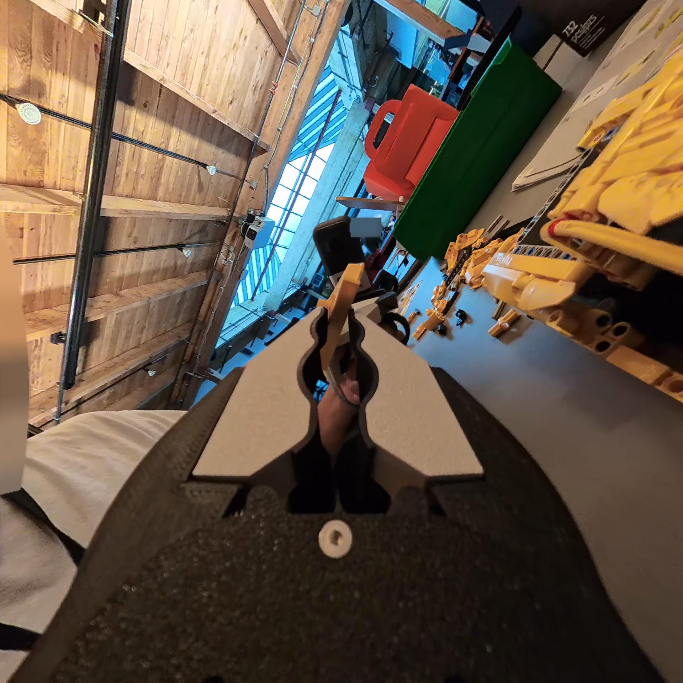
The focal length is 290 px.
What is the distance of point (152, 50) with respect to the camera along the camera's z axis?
8.550ft

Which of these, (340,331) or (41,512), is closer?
(340,331)

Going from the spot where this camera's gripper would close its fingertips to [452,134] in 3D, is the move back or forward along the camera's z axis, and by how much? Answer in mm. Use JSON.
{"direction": "forward", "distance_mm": 267}

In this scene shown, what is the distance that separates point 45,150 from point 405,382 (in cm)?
361.0

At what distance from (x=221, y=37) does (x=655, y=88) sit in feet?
15.480

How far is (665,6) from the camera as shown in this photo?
246 mm

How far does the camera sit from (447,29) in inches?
146.16

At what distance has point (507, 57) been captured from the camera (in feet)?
1.237

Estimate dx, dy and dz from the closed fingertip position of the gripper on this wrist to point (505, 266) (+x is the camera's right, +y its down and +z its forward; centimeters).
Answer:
(9.3, -2.7, 0.8)

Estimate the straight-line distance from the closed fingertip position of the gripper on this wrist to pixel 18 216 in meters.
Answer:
3.597

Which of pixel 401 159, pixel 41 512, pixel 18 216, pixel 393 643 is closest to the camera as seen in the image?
pixel 393 643

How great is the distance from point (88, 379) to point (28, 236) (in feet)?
6.745

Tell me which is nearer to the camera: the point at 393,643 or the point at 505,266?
the point at 393,643

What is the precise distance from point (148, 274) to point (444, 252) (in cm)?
474.6

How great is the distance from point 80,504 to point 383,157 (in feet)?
3.511

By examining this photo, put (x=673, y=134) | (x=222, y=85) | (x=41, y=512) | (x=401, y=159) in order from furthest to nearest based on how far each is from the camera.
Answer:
(x=222, y=85)
(x=401, y=159)
(x=41, y=512)
(x=673, y=134)

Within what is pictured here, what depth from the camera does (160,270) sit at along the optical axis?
4.288 m

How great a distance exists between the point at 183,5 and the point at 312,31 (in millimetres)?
2146

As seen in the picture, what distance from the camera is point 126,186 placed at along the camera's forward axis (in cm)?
311.2

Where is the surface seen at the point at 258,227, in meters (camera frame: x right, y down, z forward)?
(-1.378, -1.884, 4.734)

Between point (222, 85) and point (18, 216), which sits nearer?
point (18, 216)

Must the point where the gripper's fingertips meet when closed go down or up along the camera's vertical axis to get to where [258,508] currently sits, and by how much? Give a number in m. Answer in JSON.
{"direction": "down", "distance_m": 0.048}

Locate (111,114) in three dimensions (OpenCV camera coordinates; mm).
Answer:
(-1734, -1718, 2164)

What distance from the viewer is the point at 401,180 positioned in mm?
950

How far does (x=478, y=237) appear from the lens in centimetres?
38.6

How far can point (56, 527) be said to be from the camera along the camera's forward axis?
0.261 meters

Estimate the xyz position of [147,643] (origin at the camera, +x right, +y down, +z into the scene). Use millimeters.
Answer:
(-26, 41, 39)
